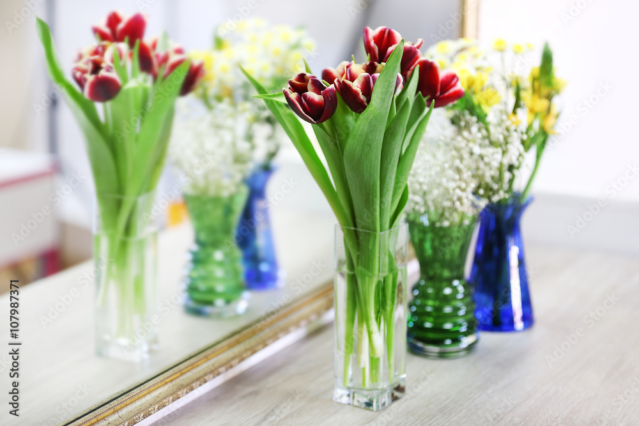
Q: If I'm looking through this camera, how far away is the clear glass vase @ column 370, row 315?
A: It's about 1.16 m away.
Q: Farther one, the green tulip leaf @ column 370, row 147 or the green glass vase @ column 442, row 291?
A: It would be the green glass vase.
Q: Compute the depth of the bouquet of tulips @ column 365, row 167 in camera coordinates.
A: 1.10 m from the camera.
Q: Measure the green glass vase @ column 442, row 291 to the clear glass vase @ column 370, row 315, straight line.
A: It's about 0.18 m.
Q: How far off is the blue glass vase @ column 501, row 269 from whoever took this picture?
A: Its depth is about 1.40 m.
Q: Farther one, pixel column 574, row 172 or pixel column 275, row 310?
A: Pixel column 574, row 172 is the farther one.
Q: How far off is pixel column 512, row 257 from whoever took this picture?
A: Depth: 1.40 m.
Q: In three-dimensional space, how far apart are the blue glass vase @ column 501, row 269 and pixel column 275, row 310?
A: Roughly 0.31 m.
